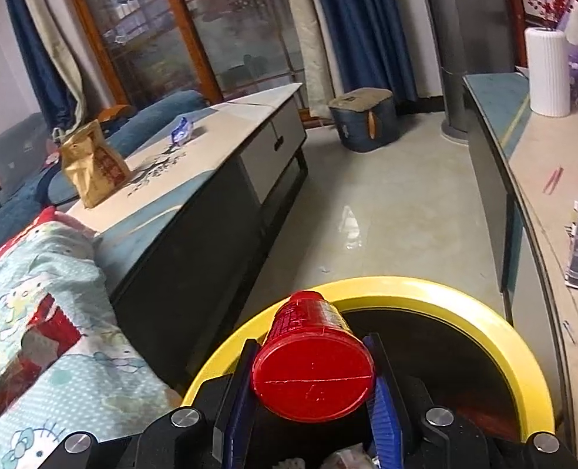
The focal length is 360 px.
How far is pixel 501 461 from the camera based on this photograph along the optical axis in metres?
0.059

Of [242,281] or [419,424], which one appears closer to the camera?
[419,424]

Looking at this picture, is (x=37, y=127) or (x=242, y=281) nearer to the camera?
(x=242, y=281)

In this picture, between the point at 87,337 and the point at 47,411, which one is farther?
the point at 87,337

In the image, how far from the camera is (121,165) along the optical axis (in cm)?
113.1

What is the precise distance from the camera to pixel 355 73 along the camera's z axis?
1.807 m

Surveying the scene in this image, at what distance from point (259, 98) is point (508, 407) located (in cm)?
147.6

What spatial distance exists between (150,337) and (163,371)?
94 mm

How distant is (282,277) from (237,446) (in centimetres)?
109.7

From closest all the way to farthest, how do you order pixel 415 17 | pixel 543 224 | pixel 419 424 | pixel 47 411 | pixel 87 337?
pixel 419 424
pixel 47 411
pixel 87 337
pixel 543 224
pixel 415 17

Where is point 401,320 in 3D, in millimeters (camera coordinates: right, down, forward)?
(95, 72, 289)

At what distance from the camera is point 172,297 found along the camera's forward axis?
0.782 m

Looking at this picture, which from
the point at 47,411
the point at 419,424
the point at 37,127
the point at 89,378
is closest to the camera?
the point at 419,424

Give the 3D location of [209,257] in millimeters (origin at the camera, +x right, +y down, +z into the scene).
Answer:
(-209, 58, 934)

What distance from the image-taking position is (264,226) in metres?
1.261

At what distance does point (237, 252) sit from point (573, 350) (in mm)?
931

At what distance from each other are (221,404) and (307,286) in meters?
1.020

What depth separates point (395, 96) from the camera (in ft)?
5.827

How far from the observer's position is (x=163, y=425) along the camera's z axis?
73mm

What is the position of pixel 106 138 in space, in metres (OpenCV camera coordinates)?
(-1.149, -0.624, 2.026)

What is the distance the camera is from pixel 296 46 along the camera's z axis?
2123mm

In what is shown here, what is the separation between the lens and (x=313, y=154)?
1858 millimetres

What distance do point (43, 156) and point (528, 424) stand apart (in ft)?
11.176
